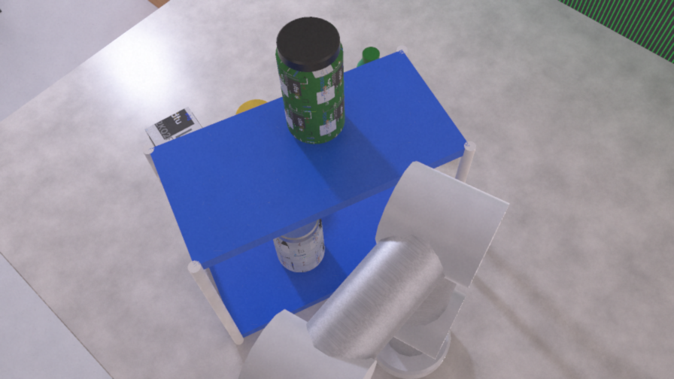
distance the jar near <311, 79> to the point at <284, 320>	24.7 cm.
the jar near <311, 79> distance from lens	64.0 cm.
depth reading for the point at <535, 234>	101.2 cm.
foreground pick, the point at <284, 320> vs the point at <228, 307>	The point at <284, 320>.
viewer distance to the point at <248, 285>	96.4 cm.
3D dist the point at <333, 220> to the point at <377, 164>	29.4 cm.
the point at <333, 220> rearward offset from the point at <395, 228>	43.4 cm.
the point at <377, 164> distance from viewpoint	73.7 cm.
